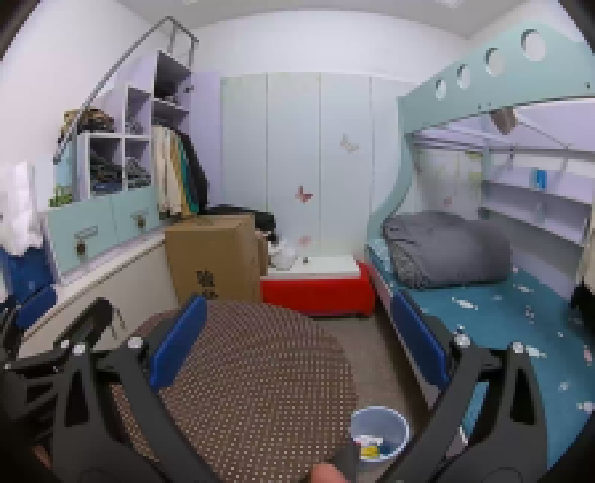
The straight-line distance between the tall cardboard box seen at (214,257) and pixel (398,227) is 1.2 m.
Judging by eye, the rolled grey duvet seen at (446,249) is 1.1 m from the camera.
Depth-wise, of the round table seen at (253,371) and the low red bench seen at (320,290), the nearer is the round table.
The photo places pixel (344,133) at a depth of 1.6 m.
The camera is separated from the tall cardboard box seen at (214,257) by 1.1 m.
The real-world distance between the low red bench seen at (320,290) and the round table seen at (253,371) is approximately 1.1 m.
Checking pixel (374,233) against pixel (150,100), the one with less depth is pixel (150,100).
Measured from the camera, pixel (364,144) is 1.6 m away.
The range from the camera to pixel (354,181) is 1.7 m.
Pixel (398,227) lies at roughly 1.5 m from the camera.
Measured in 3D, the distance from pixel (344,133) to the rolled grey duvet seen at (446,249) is 1.1 m.
